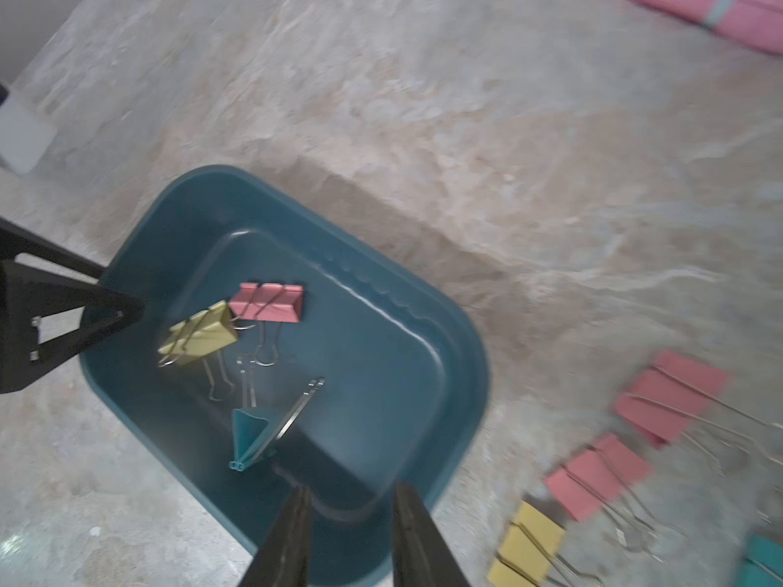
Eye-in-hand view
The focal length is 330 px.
Which way would a fan aimed from the pink clip at (582, 504) at the yellow clip at (200, 335) push the air, left or right as seen by the camera? -> Left
If a detector's box slid from the pink clip at (582, 504) onto the yellow clip at (200, 335) by mistake, did it slide left or right? -> Left
Working up from the photo's lower edge, would the yellow clip at (200, 335) be met sooner than the pink clip at (582, 504)? -> No
